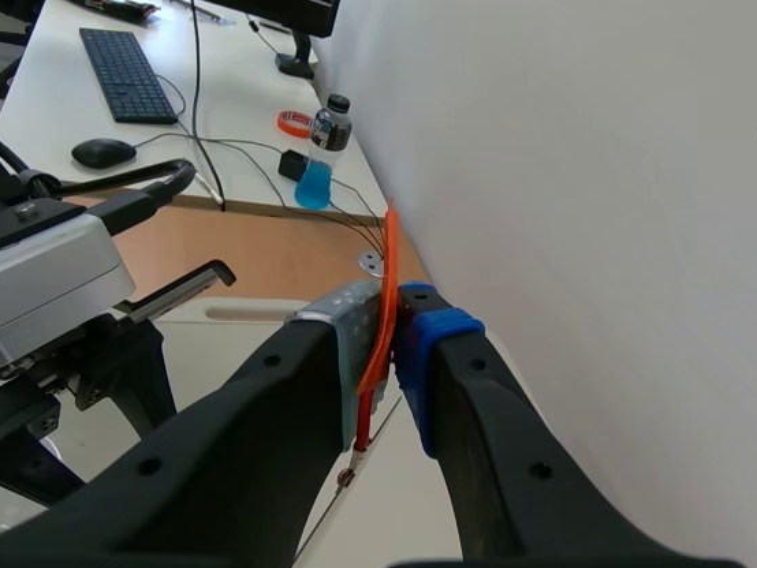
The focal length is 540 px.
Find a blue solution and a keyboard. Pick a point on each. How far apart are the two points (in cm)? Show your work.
Blue solution: at (314, 185), depth ≈ 101.9 cm
Keyboard: at (135, 96), depth ≈ 105.6 cm
Gap across the image ≈ 41.4 cm
Depth gap = 105.6 - 101.9 = 3.7 cm
Distance = √(gap across the image² + depth gap²) = √(41.4² + 3.7²) = 41.6 cm
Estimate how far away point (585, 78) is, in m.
0.714
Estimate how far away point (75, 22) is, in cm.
120.9
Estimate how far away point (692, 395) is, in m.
0.576
